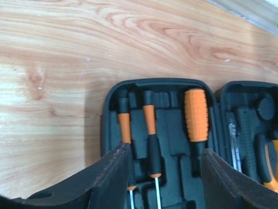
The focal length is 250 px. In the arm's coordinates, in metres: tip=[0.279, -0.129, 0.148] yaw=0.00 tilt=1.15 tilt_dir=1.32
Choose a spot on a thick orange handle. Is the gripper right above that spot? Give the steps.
Thick orange handle: at (197, 115)
Going straight down, the gripper lands at: (102, 159)
Gap right in the image: about 0.098 m
Gap up in the image: about 0.056 m
Image right, in the arm's axes = (cos(yaw), sin(yaw)) = (cos(0.00), sin(0.00)) = (1.000, 0.000)
Image up, in the arm's axes = (-sin(yaw), cos(yaw)) = (0.000, 1.000)
Move = gap right * image right + gap up * image up = 0.098 * (1.000, 0.000) + 0.056 * (0.000, 1.000) = (0.098, 0.056) m
Target = tip + move = (0.279, -0.129) + (0.098, 0.056) = (0.377, -0.073) m
Length of the move = sqrt(0.098^2 + 0.056^2) = 0.113 m
Lined up (within 0.02 m)? 0.113 >= 0.02, so no
